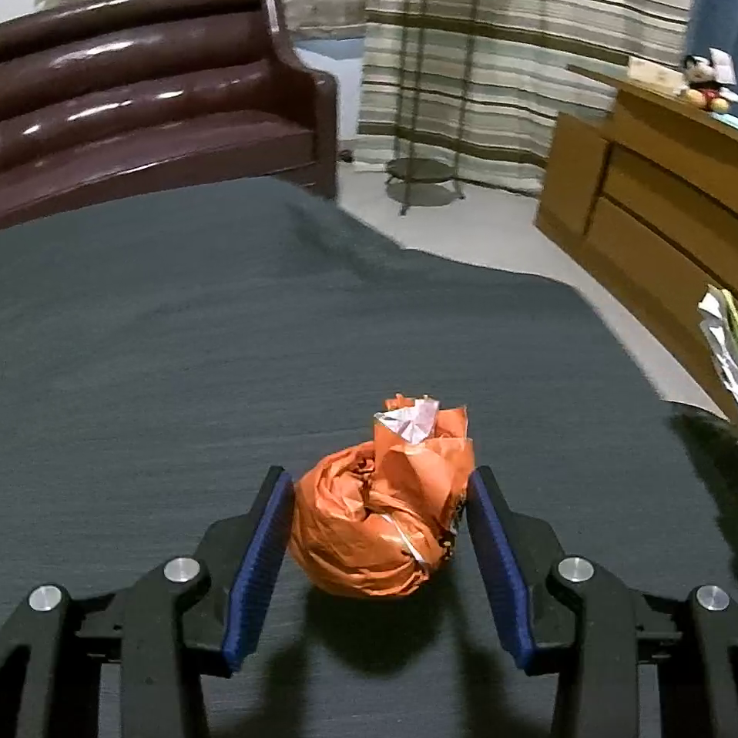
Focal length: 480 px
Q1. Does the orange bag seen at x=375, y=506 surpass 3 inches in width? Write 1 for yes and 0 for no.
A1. 0

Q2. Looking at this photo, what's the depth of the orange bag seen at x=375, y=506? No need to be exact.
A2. 4 inches.

